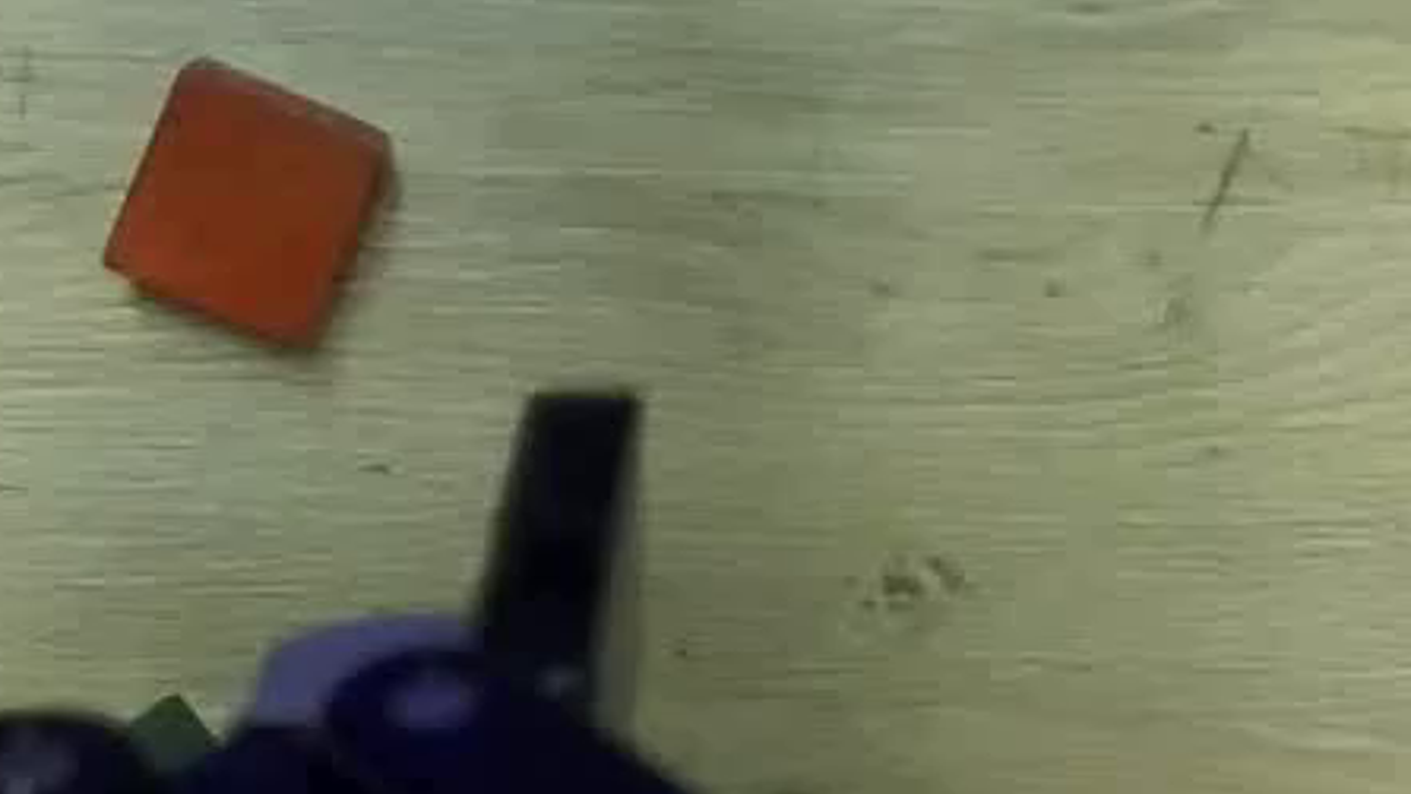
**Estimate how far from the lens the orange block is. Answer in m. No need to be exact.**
0.44 m

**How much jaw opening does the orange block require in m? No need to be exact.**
0.04 m

